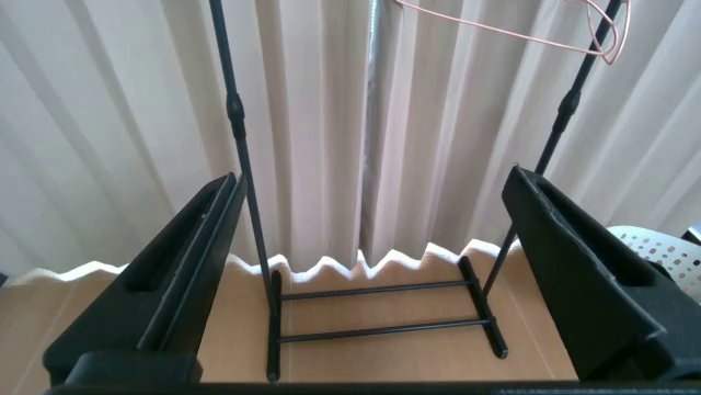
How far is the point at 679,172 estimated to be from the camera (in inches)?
51.42

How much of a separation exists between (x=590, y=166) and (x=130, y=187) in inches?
59.46

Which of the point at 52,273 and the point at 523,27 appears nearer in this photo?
the point at 523,27

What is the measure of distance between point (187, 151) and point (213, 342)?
64.8 cm

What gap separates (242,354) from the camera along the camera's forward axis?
118.0 cm

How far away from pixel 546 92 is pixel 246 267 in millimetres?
1206

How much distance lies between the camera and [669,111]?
1116mm

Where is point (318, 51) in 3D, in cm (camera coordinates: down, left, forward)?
(-35.9, 7.4, 88.4)

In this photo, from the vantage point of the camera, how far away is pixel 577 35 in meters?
0.94

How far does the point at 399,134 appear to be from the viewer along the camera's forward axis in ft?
3.49

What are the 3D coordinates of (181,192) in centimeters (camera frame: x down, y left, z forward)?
(-1.3, 52.5, 112.5)

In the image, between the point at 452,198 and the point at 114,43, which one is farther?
the point at 452,198

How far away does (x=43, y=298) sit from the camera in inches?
52.89

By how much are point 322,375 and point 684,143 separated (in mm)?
1433

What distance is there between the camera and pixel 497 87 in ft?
3.30

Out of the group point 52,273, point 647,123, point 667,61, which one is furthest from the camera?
point 52,273

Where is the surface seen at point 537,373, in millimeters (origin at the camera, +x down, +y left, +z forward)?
(572, -611, 1151)

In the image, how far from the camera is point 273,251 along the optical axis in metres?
1.39

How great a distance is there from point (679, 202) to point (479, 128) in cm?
99.6

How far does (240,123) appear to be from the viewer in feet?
2.42

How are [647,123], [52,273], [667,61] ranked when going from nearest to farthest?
[667,61] < [647,123] < [52,273]

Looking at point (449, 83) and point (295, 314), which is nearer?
point (449, 83)

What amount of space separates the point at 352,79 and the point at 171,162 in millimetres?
578
